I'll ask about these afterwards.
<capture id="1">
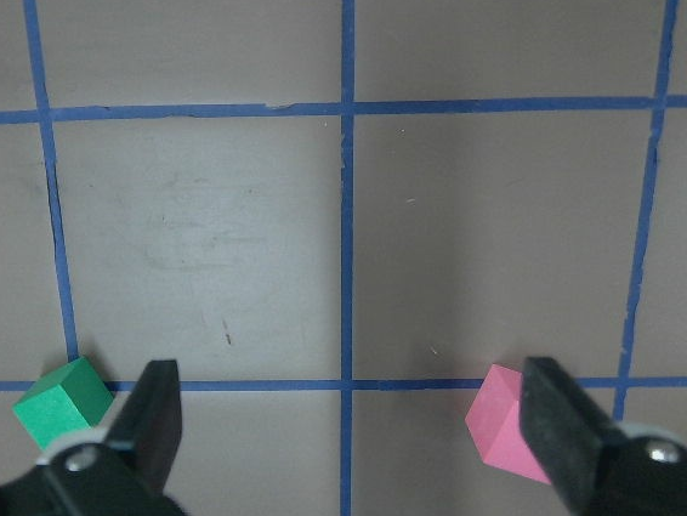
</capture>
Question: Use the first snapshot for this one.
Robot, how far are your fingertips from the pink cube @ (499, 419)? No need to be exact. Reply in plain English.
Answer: Distance from the fingertips to the pink cube @ (499, 419): 33cm.

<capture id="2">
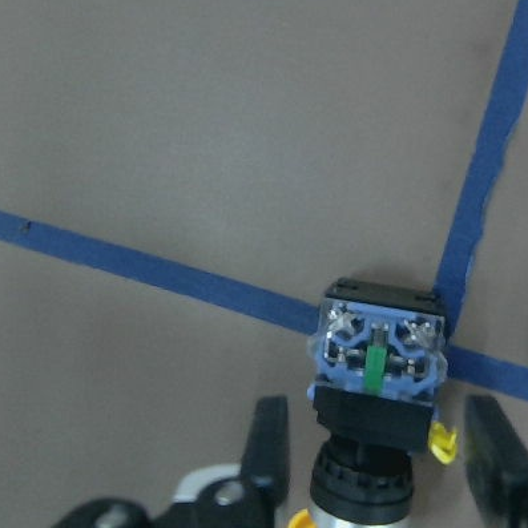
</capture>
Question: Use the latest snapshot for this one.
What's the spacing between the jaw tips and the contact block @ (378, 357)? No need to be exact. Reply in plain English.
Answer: From the end effector fingertips to the contact block @ (378, 357) it is 2cm.

